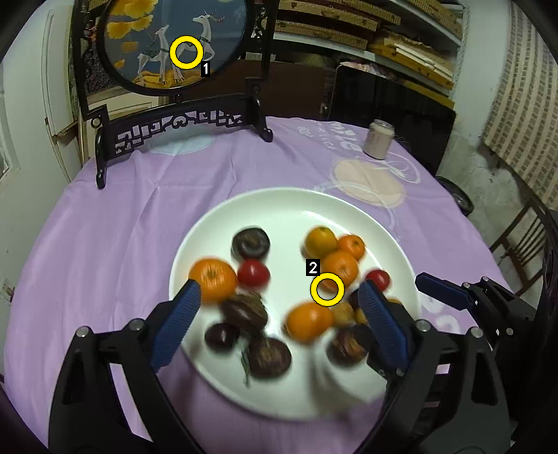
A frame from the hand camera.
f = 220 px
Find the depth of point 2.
about 215 millimeters
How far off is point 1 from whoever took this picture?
about 278 millimeters
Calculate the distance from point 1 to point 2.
about 451 millimeters
